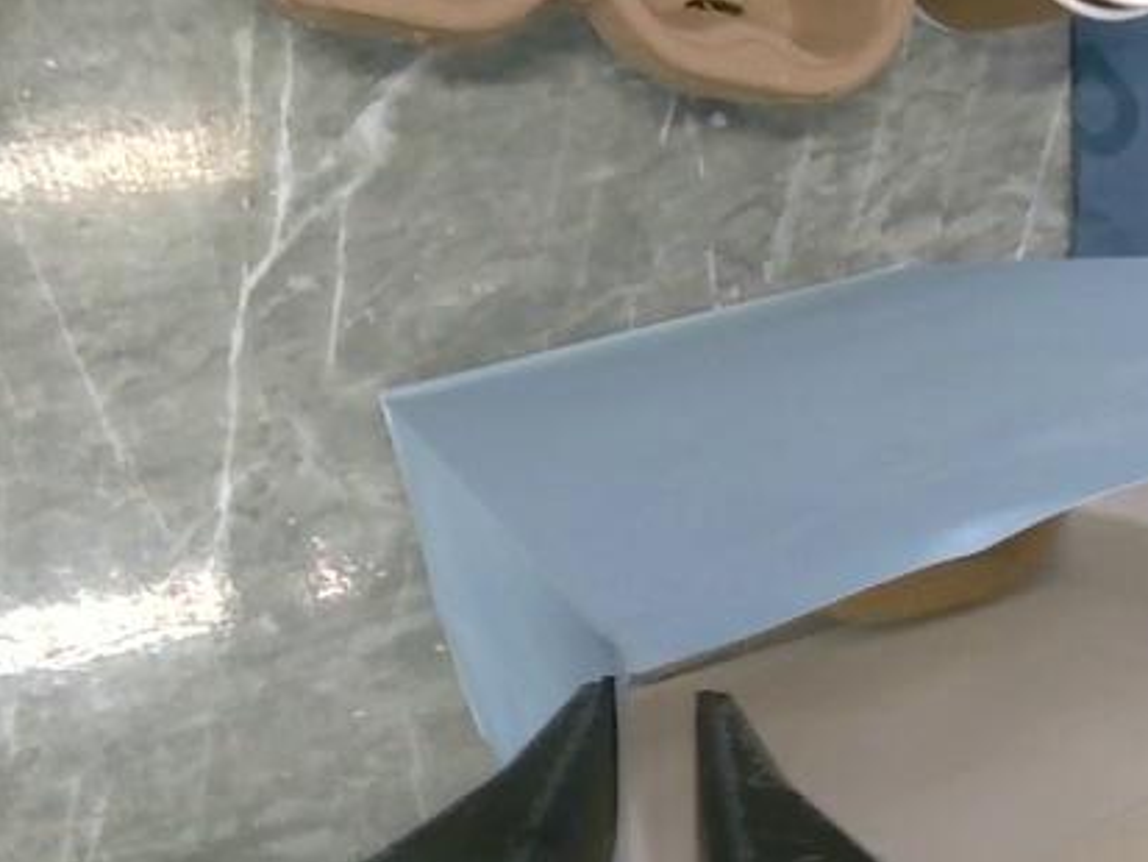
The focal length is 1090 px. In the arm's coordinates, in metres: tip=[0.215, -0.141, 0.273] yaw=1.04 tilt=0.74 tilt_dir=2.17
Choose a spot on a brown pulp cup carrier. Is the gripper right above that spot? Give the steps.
Brown pulp cup carrier: at (724, 1)
Going straight down, the gripper lands at: (421, 476)
Offset right in the picture ≈ 0.102 m
Offset up in the picture ≈ 0.160 m
Picture right, in the arm's axes = (cos(yaw), sin(yaw)) = (cos(1.04), sin(1.04)) = (0.506, 0.862)
Picture up, in the arm's axes = (-sin(yaw), cos(yaw)) = (-0.862, 0.506)
Move = offset right * picture right + offset up * picture up = 0.102 * (0.506, 0.862) + 0.160 * (-0.862, 0.506) = (-0.086, 0.169) m
Goal = tip + move = (0.215, -0.141) + (-0.086, 0.169) = (0.129, 0.028) m
Length of the move = sqrt((-0.086)^2 + 0.169^2) = 0.190 m
Lined up (within 0.02 m)? 0.190 >= 0.02, so no
